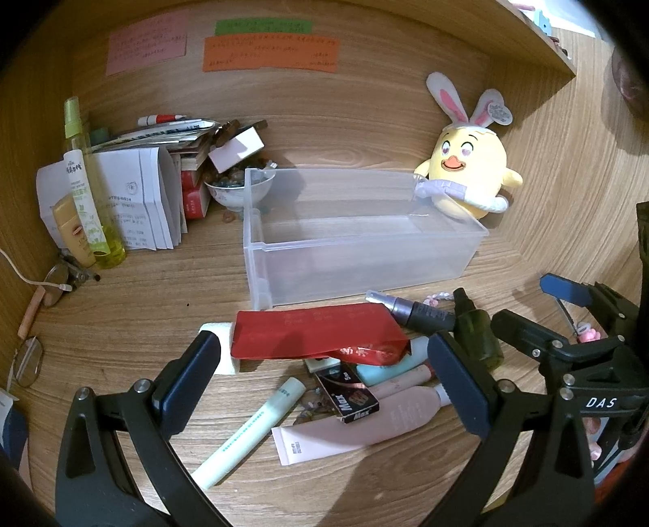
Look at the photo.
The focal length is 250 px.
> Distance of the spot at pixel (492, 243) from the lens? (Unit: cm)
37.1 cm
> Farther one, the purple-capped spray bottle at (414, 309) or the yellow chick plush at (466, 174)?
The yellow chick plush
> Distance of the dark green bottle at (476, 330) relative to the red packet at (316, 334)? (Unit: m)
0.139 m
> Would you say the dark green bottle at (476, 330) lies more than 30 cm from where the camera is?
No
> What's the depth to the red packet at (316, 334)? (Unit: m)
0.180 m
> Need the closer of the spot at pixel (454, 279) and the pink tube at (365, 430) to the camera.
The pink tube at (365, 430)
